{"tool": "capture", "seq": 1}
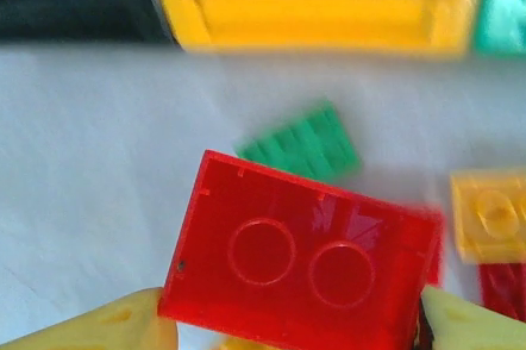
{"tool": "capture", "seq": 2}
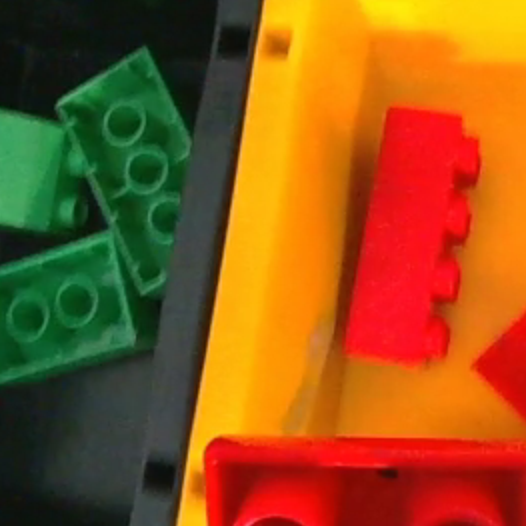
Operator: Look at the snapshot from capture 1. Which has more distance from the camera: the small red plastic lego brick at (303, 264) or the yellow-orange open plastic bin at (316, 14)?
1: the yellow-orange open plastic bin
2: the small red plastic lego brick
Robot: 1
